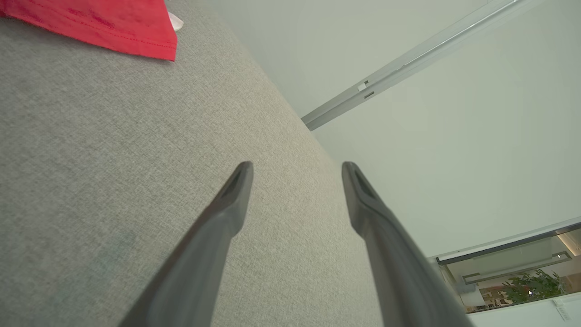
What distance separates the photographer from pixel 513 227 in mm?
985

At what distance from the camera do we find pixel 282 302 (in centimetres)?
20.4

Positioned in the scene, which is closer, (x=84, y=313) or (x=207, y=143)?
(x=84, y=313)

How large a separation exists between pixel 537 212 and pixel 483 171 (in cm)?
37.2

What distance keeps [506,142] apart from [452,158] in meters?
0.17

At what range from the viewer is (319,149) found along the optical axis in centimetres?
45.8

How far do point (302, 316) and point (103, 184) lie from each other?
207 mm

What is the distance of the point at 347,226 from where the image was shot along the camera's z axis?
0.38 m

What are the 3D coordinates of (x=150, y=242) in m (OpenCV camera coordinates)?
(-0.092, 0.056, 0.143)

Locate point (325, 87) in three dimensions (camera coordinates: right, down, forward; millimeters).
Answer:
(114, -225, 729)

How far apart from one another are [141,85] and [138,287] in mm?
151

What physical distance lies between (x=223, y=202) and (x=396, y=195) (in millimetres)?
1020

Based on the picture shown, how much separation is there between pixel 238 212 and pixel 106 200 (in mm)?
107

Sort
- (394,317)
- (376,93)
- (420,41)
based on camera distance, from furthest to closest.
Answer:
1. (376,93)
2. (420,41)
3. (394,317)

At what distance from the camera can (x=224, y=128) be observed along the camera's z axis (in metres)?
0.24

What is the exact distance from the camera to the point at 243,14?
2.081 ft

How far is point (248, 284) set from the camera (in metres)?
0.18

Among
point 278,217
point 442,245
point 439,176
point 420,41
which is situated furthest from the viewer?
point 442,245

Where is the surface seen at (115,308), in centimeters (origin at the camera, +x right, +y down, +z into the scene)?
(-9.8, 8.5, 11.8)

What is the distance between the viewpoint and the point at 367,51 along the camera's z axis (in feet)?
2.13

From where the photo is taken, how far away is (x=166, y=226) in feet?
0.51

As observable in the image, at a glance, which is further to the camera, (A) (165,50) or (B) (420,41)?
(B) (420,41)

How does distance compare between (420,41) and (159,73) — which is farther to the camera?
(420,41)
